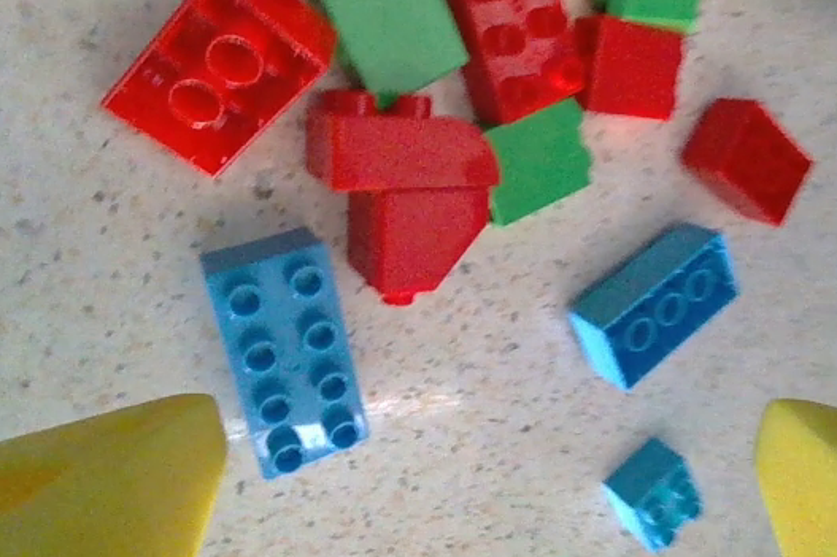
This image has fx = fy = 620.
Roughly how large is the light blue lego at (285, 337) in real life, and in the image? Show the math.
Physical span ≈ 6.5 cm
Edges: (259, 240), (319, 458)
Span in pixels = √((319 - 259)² + (458 - 240)²) = 226 px
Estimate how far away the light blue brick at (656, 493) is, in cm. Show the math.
Physical span ≈ 3.8 cm
Edges: (624, 526), (685, 465)
Span in pixels = √((685 - 624)² + (526 - 465)²) = 86 px
Distance from the camera = focal length × physical span / span in pixels = 620 × 3.8 / 86 = 27.4 cm
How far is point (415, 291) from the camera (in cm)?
16.8
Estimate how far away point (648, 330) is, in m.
0.23
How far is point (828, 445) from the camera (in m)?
0.07
